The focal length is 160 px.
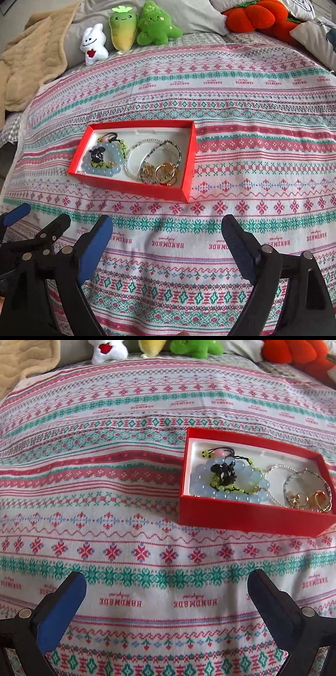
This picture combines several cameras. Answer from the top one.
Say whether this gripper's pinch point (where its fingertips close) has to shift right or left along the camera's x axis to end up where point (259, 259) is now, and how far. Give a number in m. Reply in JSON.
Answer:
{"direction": "right", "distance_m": 0.045}

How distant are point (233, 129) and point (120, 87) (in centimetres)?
29.6

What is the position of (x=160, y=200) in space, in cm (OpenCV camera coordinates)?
(-1.0, 4.6, 22.3)

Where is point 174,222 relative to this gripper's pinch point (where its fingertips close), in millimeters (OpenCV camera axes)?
(6, 29, 71)

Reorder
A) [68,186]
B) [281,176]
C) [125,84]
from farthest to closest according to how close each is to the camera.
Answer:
[125,84]
[68,186]
[281,176]

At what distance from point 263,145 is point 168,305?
263 mm

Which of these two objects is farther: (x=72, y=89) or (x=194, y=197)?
(x=72, y=89)

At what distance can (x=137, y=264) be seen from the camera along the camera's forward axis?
0.616 feet

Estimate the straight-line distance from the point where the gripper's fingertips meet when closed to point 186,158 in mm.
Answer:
77

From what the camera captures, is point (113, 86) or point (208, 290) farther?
point (113, 86)

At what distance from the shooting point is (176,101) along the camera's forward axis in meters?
0.295

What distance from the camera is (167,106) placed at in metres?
0.291

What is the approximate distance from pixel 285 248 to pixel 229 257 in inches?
3.26

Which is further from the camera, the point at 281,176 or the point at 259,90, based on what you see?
the point at 259,90

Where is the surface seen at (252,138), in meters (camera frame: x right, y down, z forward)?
(0.133, -0.048, 0.225)

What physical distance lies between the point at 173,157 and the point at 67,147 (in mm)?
265

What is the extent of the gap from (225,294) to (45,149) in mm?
501

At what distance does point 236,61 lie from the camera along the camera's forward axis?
1.004ft

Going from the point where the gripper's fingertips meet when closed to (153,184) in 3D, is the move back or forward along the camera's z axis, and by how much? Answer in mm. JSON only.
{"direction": "forward", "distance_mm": 65}

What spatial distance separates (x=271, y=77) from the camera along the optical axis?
0.270m

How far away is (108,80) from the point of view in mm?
380

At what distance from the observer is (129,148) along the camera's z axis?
0.234 meters

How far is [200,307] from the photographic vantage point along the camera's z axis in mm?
133

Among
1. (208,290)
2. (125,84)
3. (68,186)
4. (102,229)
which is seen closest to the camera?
(102,229)

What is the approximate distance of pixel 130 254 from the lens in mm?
197

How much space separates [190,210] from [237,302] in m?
0.142

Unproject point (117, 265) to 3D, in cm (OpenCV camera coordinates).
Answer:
(-7.3, 13.8, 18.9)
